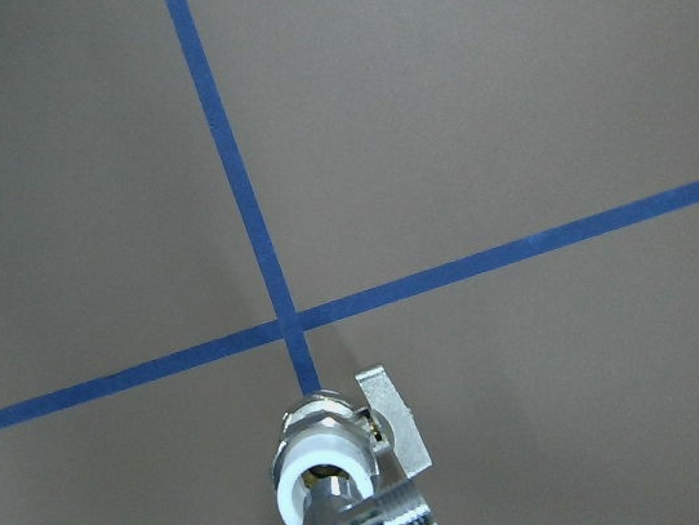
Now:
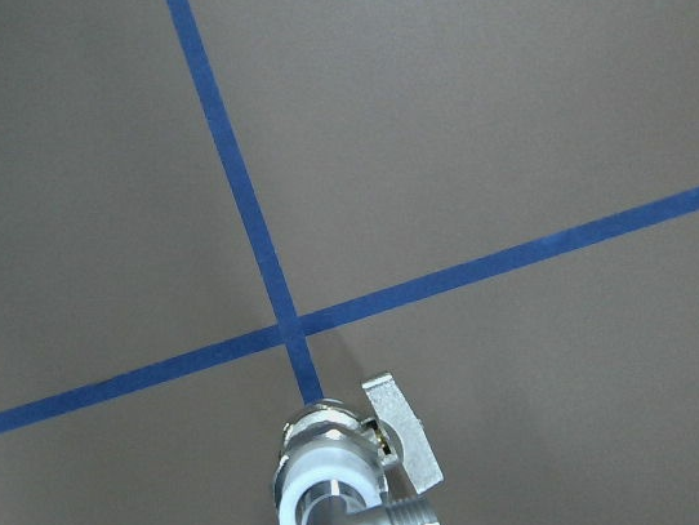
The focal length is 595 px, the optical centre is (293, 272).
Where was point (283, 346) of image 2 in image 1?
[282, 341]
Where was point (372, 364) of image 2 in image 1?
[366, 357]
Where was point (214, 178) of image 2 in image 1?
[216, 182]
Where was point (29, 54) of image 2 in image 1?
[39, 65]
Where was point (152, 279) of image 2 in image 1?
[158, 277]
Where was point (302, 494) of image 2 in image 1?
[299, 476]
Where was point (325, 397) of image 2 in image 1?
[322, 389]
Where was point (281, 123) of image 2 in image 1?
[280, 129]
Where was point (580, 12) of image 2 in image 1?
[563, 22]
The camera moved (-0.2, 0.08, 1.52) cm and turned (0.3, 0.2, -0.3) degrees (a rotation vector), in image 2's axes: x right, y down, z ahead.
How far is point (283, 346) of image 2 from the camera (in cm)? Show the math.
Same point in image 1: (282, 341)
Lens distortion: small
Without the rotation = (282, 341) rotated by (-0.3, -0.2, 0.3) degrees = (280, 344)
Shift in x = 280 - 283 = -3 px, too small to triangulate
Depth ≈ 28.2 cm
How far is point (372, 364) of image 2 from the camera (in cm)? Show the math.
Same point in image 1: (366, 357)
Lens distortion: small
Without the rotation = (366, 357) rotated by (-0.3, -0.2, 0.3) degrees = (363, 361)
Shift in x = 363 - 372 = -9 px, too small to triangulate
Depth ≈ 27.9 cm
